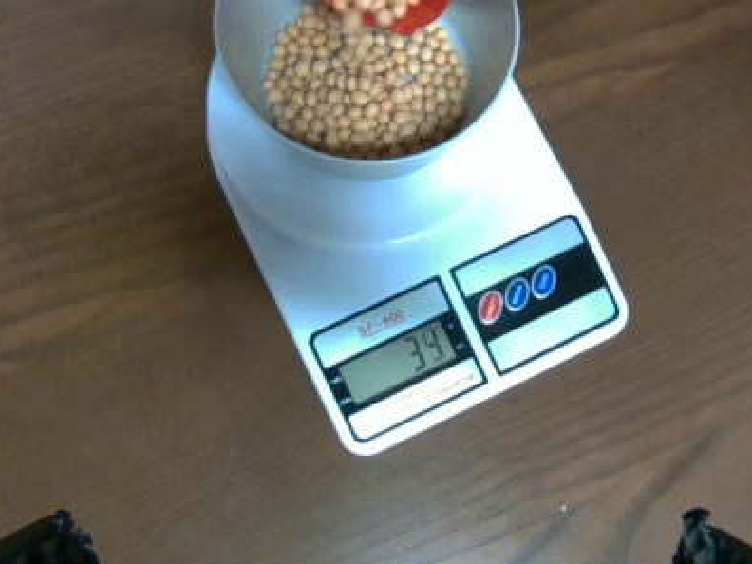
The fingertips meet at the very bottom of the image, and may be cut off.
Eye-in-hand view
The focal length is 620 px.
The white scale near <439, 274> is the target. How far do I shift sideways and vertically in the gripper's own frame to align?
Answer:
Right: 25 millimetres, then down: 27 millimetres
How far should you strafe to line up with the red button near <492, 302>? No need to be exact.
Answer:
Right: 50 millimetres
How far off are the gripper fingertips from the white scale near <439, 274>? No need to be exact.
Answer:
208 millimetres
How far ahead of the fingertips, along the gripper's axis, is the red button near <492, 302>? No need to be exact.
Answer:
200 millimetres
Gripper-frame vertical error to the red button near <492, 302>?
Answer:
Down: 40 millimetres
